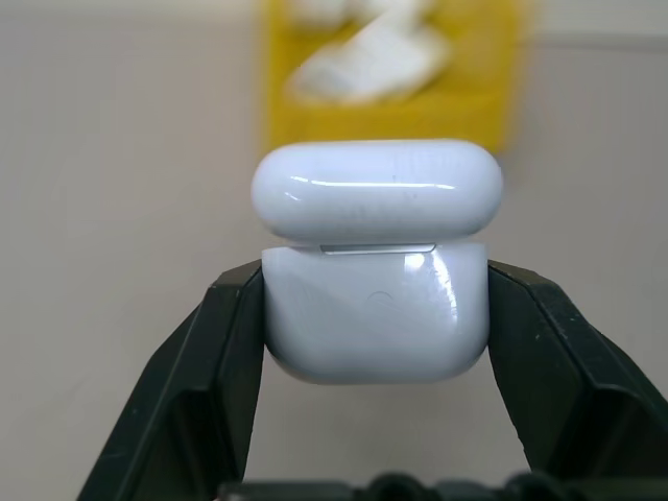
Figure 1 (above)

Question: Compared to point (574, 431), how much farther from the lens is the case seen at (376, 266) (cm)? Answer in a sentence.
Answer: The depth of the case seen at (376, 266) exceeds that of point (574, 431) by 2.3 centimeters.

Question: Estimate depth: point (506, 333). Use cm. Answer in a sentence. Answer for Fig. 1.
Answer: The camera is separated from point (506, 333) by 8.3 centimeters.

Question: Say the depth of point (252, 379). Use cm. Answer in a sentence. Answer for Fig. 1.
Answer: In camera coordinates, point (252, 379) has a depth of 7.9 centimeters.

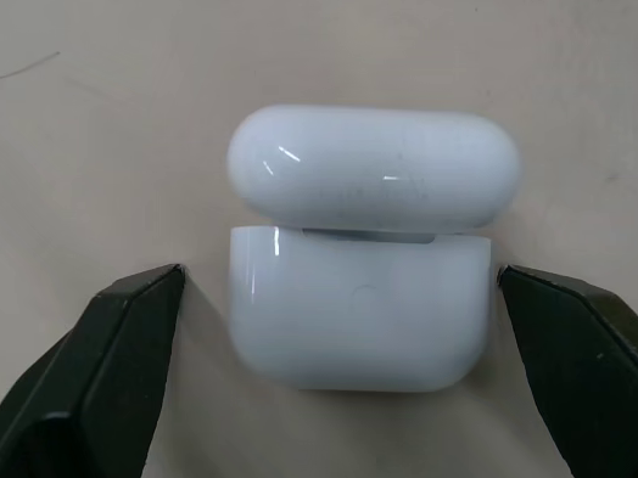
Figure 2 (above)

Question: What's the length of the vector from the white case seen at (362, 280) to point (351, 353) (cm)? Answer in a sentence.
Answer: A string stretched from the white case seen at (362, 280) to point (351, 353) would measure 1.2 centimeters.

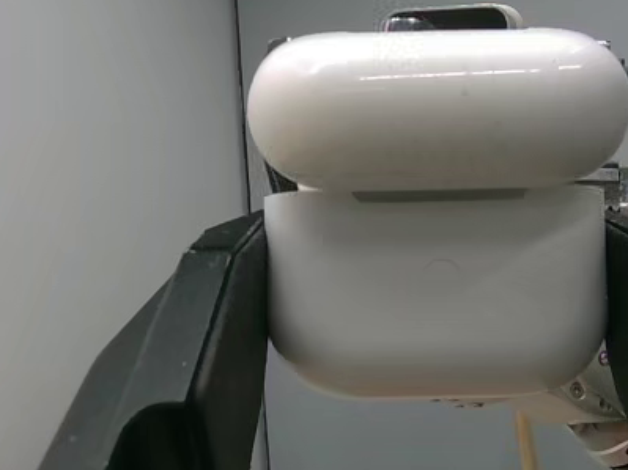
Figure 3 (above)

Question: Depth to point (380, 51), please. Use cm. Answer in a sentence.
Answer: Point (380, 51) appears at a camera distance of 7.7 centimeters.

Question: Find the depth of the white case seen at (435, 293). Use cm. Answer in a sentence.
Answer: Measured from the camera, the white case seen at (435, 293) is 8.8 centimeters away.

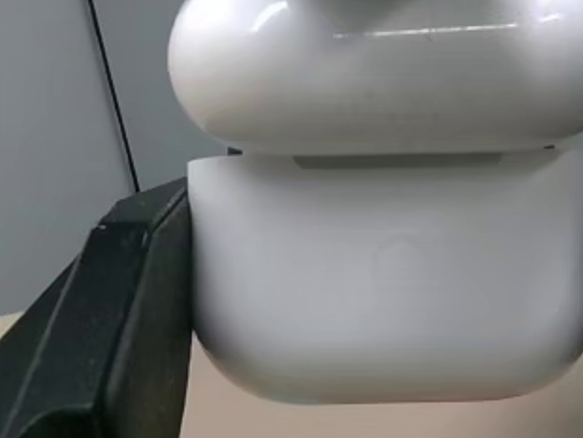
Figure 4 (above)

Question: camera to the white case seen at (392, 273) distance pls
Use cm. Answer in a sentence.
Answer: The white case seen at (392, 273) has a depth from the camera of 8.3 centimeters.

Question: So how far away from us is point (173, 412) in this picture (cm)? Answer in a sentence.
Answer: Relative to the camera, point (173, 412) sits at a depth of 8.5 centimeters.

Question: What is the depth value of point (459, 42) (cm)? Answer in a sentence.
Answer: Looking through the camera, point (459, 42) is about 7.3 centimeters away.

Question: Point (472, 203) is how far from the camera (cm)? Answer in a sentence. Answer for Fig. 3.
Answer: Looking through the camera, point (472, 203) is about 8.7 centimeters away.

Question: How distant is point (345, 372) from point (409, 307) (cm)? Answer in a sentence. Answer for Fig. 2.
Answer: From point (409, 307) to point (345, 372) it is 1.6 centimeters.

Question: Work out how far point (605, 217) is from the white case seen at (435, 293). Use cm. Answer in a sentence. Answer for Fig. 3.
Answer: From point (605, 217) to the white case seen at (435, 293) it is 2.8 centimeters.

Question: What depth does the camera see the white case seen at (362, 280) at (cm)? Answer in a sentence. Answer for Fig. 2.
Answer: The camera's distance to the white case seen at (362, 280) comes out to 8.2 centimeters.

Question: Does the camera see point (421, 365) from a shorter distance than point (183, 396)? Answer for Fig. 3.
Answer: No.

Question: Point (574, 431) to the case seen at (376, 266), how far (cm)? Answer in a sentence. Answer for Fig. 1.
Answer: A string stretched from point (574, 431) to the case seen at (376, 266) would measure 4.4 centimeters.

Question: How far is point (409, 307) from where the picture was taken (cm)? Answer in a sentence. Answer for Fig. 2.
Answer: Point (409, 307) sits 8.3 centimeters from the camera.

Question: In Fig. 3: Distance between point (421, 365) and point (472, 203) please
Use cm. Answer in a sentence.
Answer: Going straight from point (421, 365) to point (472, 203) covers 2.4 centimeters.

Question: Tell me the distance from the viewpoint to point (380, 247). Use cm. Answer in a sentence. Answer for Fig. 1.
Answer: The range from the camera to point (380, 247) is 8.6 centimeters.

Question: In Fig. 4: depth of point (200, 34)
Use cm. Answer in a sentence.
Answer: The estimated depth of point (200, 34) from the camera is 7.5 centimeters.

